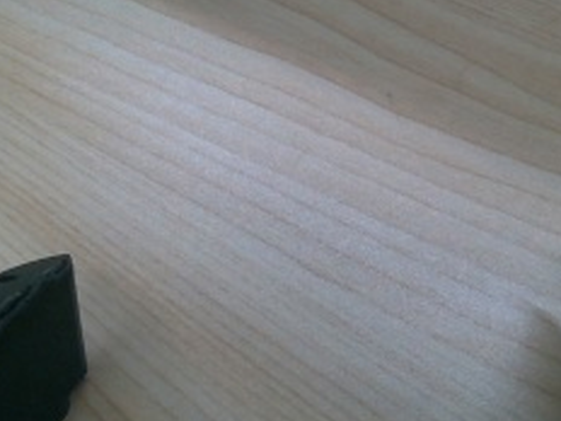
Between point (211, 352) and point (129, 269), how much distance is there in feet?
0.08

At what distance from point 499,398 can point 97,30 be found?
0.416 feet

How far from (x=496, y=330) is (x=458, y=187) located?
0.105ft

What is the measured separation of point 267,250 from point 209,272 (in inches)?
0.49

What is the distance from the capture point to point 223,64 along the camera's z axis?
5.22 inches

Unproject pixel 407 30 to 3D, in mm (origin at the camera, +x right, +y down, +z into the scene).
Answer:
(33, -47, 138)

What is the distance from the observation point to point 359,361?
0.315 feet

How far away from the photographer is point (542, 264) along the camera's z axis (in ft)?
0.34

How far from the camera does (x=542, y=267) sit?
0.344 feet

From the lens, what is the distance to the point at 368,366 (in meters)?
0.10

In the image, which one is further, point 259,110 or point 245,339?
point 259,110

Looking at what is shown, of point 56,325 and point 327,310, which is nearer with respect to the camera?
point 56,325

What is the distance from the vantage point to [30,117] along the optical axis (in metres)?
0.12

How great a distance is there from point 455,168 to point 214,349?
65 mm

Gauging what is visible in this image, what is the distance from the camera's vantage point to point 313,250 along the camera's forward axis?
107mm

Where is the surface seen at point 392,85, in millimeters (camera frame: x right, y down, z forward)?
(27, -30, 129)

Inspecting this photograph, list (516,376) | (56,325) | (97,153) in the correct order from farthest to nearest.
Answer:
1. (97,153)
2. (516,376)
3. (56,325)

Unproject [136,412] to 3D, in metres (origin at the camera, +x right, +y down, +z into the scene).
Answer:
(-0.025, 0.036, 0.092)

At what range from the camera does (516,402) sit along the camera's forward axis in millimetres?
92

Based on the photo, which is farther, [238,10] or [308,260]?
[238,10]

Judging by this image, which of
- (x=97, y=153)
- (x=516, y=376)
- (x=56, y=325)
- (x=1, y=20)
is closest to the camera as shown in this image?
(x=56, y=325)

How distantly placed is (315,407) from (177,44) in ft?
0.31

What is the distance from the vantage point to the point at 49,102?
12.7cm
